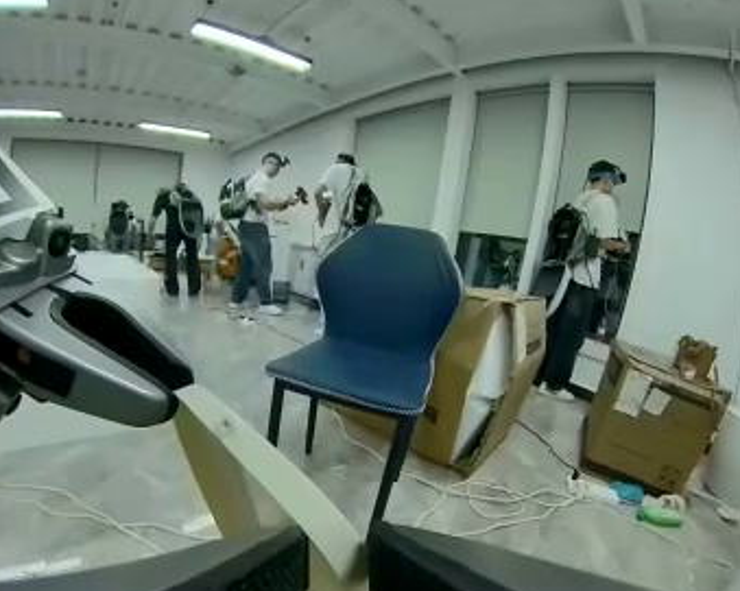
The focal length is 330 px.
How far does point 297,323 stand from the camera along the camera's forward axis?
3161 millimetres

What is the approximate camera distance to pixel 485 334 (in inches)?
41.19

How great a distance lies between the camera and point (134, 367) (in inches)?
6.01

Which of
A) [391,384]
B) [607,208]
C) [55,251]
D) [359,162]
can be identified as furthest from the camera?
[359,162]

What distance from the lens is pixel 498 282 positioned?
3.237 metres

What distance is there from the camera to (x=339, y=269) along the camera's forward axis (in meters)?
1.113

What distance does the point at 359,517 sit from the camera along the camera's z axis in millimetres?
843

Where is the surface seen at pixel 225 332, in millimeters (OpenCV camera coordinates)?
(-1146, 271, 2486)

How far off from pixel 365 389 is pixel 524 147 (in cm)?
321.0

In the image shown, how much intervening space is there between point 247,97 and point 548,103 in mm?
4051

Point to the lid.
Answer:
(258, 463)

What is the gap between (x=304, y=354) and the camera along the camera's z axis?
0.903 meters

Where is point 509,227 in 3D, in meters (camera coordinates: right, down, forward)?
(1.335, -0.674, 3.147)

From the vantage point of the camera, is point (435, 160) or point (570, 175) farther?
point (435, 160)

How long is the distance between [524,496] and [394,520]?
570 millimetres

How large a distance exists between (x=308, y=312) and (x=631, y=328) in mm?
3101

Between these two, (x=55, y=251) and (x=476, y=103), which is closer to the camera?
(x=55, y=251)

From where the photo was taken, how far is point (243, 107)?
502.6 cm
